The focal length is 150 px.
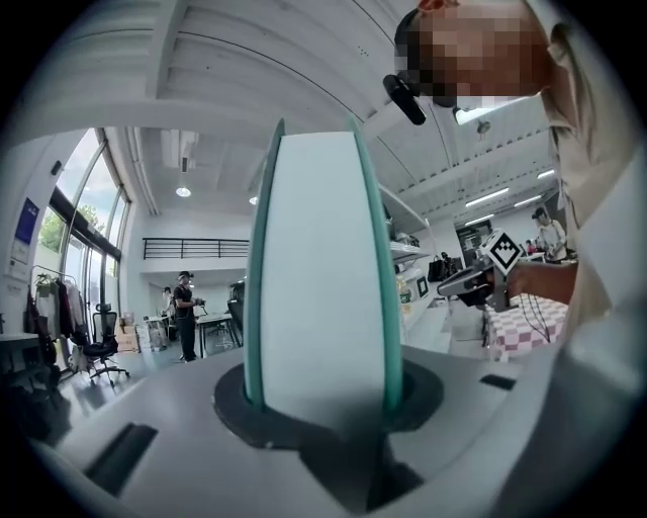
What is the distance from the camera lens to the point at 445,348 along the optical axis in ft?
4.896

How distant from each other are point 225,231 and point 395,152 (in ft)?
22.580

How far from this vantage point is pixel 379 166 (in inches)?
84.30

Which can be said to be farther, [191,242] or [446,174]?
[191,242]

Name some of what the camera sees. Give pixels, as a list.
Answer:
- book (321, 274)

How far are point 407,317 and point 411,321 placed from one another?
0.184 feet

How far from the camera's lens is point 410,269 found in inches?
49.04

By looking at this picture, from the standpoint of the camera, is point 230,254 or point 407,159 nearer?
point 407,159

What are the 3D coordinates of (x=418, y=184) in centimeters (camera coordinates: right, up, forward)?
(198.6, 157.2, 272.4)

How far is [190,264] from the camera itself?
4875 millimetres

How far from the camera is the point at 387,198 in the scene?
1.097 m

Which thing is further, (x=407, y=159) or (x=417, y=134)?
(x=407, y=159)

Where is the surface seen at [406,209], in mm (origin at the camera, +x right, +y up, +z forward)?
(807, 478, 1335)

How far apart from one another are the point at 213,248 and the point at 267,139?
6.128 metres

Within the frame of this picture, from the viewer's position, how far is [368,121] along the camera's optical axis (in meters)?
1.305

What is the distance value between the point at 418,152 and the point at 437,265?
5.806ft

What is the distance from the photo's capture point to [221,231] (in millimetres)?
5957

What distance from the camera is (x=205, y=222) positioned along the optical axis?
18.236 feet
